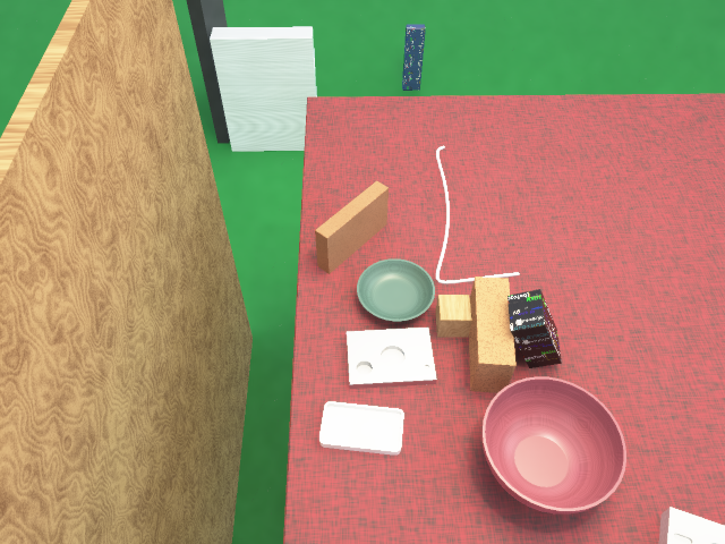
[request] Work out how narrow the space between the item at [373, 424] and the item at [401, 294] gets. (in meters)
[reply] 0.122 meters.
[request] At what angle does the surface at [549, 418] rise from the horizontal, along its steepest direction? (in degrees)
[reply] 43°.
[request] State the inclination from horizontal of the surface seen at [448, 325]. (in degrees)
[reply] 89°.
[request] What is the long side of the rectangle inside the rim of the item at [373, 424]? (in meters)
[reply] 0.093 meters.
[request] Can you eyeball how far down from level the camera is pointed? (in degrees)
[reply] 51°.
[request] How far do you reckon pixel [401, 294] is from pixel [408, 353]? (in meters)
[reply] 0.102 meters.
